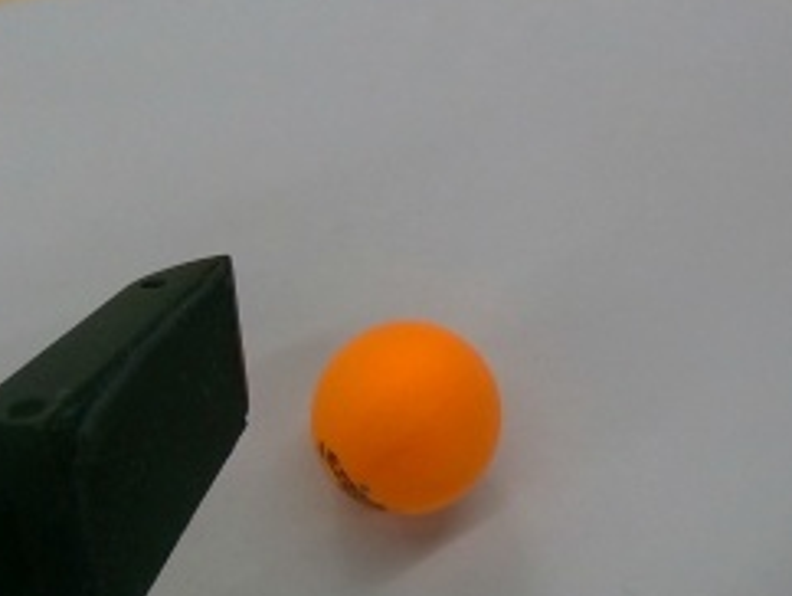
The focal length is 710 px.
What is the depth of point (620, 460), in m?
0.18
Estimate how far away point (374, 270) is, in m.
0.20
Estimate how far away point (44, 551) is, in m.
0.06
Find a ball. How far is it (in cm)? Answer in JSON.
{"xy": [404, 417], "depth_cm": 13.7}
